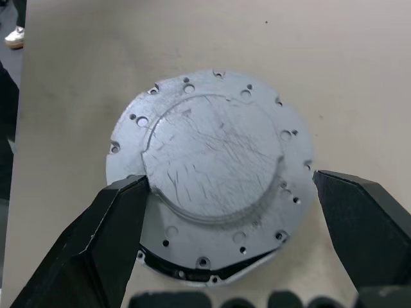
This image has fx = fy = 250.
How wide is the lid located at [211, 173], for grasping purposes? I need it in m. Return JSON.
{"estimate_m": 0.071}

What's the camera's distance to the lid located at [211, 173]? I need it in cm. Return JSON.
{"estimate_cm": 9.7}

